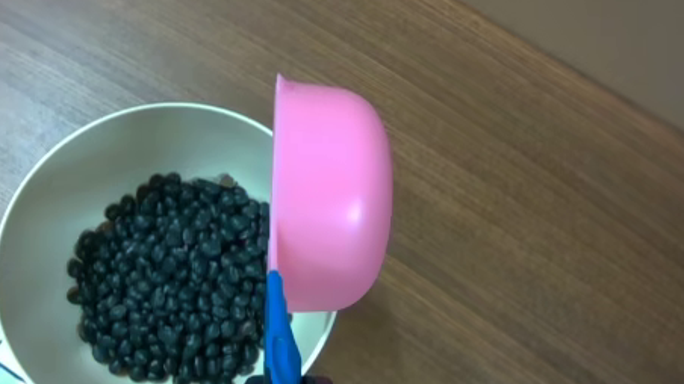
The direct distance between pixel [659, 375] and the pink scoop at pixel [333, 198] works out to 362 mm.
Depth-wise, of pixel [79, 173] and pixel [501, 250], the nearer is pixel [79, 173].
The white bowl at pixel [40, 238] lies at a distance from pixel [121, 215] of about 49 mm.
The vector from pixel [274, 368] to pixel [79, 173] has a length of 218 mm.
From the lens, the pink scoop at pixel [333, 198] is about 112 mm away.
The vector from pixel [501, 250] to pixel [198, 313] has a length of 227 mm.
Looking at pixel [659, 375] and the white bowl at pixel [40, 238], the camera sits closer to the white bowl at pixel [40, 238].
